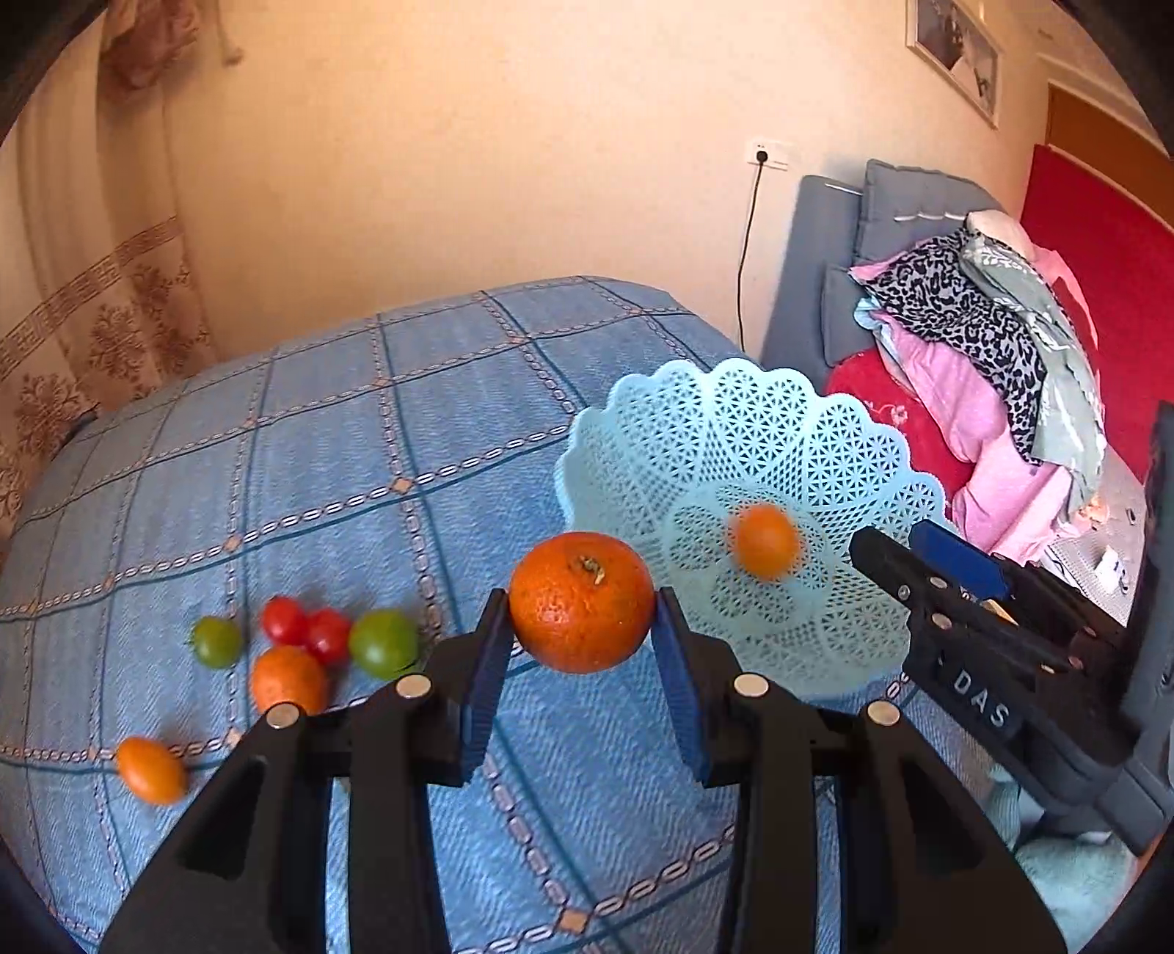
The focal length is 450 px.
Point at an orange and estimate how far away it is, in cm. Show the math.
Pixel: (580, 591)
Edge pixels: (509, 602), (654, 602)
Size in pixels = 654 - 509 = 145 px
Actual size ≈ 3.6 cm
Distance from the camera = focal length · actual size / size in pixels = 450 · 3.6 / 145 = 11.2 cm
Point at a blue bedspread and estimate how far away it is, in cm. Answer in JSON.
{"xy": [376, 461], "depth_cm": 28.0}
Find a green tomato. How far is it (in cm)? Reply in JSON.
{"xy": [385, 643], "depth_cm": 17.3}
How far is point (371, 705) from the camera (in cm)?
6.7
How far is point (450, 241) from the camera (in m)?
0.905
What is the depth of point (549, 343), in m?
0.383
